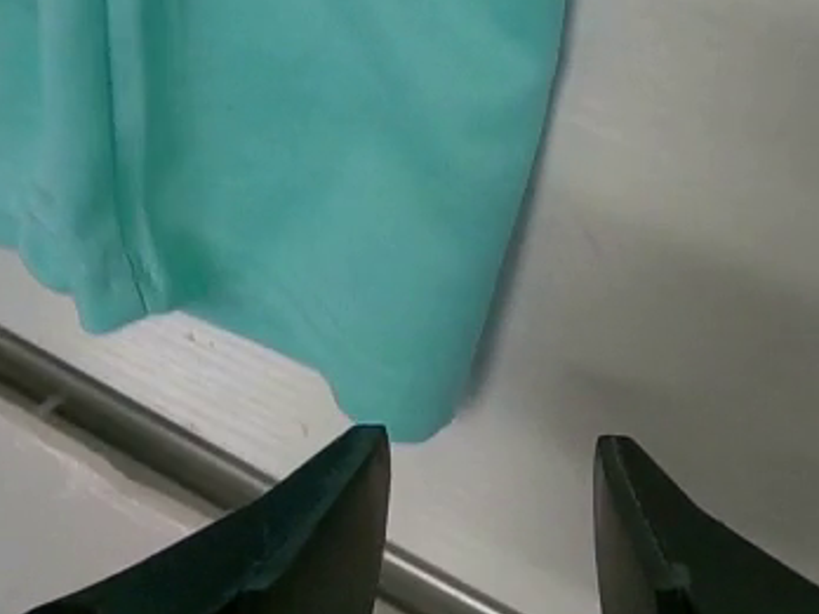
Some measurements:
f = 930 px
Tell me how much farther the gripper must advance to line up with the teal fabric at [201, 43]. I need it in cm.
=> About 8.8 cm along the axis.
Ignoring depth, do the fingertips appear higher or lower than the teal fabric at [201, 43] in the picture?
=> The fingertips are lower in the picture.
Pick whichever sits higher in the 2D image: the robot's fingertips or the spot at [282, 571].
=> The robot's fingertips are higher in the 2D image.
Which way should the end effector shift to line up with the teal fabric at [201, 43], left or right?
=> Left, I think.
